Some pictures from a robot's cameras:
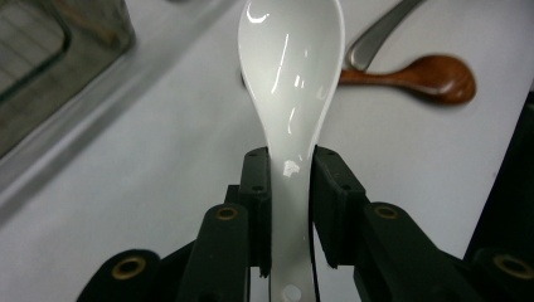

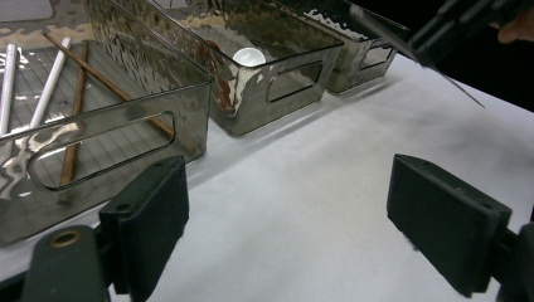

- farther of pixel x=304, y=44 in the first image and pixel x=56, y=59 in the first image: pixel x=56, y=59 in the first image
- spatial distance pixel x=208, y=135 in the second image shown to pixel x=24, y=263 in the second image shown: 16.0 cm
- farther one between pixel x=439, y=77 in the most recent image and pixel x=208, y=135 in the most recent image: pixel x=439, y=77 in the most recent image
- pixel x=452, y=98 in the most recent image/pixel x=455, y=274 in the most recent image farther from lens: pixel x=452, y=98 in the most recent image
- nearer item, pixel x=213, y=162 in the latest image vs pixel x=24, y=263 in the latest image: pixel x=24, y=263 in the latest image
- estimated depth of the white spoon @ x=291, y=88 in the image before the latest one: 8.6 cm
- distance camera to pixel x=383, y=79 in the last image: 44.8 cm
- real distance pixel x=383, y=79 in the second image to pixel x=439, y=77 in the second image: 14.6 cm
